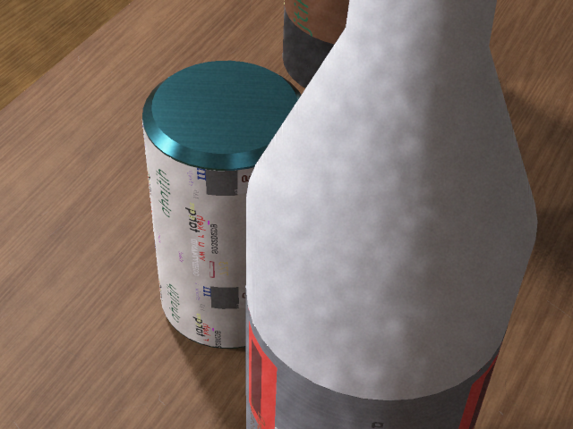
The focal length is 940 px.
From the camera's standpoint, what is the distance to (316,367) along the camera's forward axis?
0.244m

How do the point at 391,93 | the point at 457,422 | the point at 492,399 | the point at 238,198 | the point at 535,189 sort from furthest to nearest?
the point at 535,189 > the point at 492,399 > the point at 238,198 > the point at 457,422 > the point at 391,93

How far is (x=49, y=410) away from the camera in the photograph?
413 millimetres

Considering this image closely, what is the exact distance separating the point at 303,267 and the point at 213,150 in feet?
0.453

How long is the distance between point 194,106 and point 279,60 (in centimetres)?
23.4

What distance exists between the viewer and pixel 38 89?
0.567m

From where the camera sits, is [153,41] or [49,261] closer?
[49,261]

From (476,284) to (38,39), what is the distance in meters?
2.093

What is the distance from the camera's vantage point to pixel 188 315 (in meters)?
0.423

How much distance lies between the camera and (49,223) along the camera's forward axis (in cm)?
49.1

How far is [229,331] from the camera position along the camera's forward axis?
42.4 cm

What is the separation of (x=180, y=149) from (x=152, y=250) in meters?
0.135

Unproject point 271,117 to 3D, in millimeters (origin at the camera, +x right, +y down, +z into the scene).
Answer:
(-6, -38, 367)

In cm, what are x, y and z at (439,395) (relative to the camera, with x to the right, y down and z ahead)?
(4.0, 4.8, 24.9)

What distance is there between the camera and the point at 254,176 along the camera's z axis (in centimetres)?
24.5

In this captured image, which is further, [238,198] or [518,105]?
[518,105]

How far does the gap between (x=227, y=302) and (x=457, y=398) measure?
0.170m

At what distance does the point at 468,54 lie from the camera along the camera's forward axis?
0.197 metres

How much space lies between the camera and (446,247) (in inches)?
8.44

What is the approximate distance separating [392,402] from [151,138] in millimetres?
161

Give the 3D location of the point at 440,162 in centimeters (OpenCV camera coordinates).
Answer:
(3.4, -1.1, 20.6)

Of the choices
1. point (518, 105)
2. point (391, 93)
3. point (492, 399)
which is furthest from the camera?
point (518, 105)

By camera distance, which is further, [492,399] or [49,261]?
[49,261]
